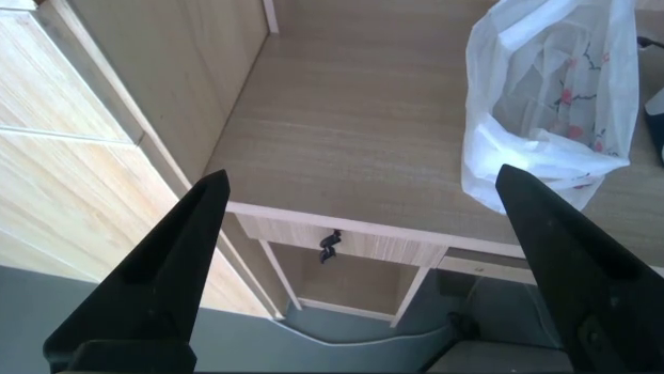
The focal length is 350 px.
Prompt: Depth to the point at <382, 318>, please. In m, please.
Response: 0.892m

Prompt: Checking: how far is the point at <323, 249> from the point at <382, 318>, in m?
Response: 0.540m

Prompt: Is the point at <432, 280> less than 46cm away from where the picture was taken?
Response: No

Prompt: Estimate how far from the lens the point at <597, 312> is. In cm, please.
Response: 7.9cm

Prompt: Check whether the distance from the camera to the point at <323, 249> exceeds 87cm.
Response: No

